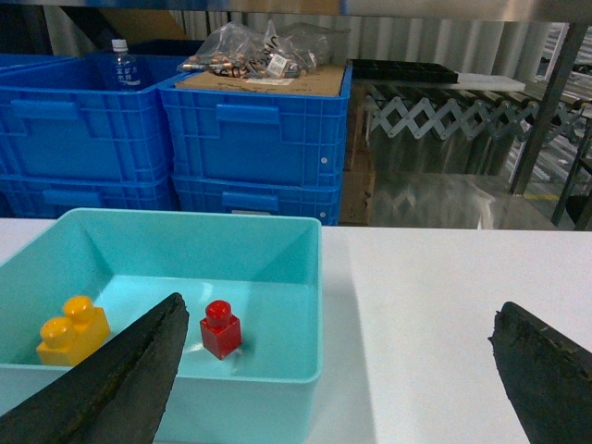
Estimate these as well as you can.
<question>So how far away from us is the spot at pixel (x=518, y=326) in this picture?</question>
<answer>About 0.088 meters</answer>
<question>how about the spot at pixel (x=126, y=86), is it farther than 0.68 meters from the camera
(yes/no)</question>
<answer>Yes</answer>
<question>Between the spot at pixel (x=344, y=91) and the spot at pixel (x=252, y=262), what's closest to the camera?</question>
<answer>The spot at pixel (x=252, y=262)</answer>
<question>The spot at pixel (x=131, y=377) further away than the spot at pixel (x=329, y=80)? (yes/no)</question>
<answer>No</answer>
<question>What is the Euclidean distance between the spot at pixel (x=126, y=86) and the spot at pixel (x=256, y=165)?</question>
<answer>About 0.469 meters</answer>
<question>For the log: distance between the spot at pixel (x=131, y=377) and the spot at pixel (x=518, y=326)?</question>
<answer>About 0.088 meters</answer>
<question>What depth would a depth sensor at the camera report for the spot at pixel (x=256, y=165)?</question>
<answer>About 0.659 meters</answer>
